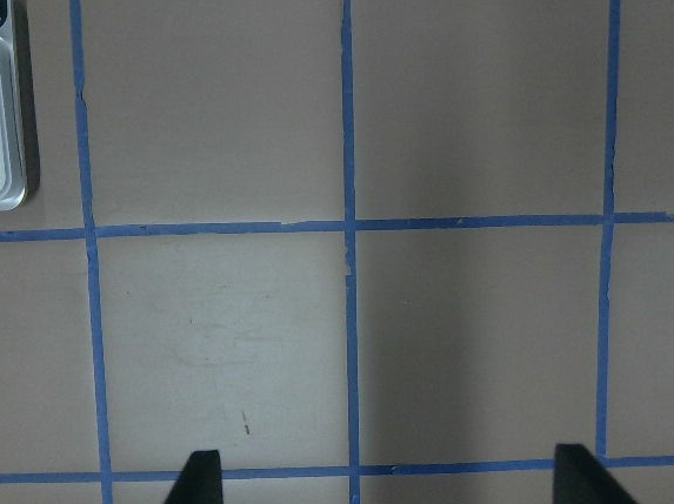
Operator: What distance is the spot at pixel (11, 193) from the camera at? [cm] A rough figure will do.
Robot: 47cm
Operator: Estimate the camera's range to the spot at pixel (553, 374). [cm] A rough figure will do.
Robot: 52cm
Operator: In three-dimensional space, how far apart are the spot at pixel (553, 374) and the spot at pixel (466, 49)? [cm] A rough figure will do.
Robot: 32cm
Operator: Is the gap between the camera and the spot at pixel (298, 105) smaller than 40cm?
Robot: no
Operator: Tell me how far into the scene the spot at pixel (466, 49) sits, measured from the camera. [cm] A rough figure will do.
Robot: 50cm
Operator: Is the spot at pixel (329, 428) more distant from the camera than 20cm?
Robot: yes
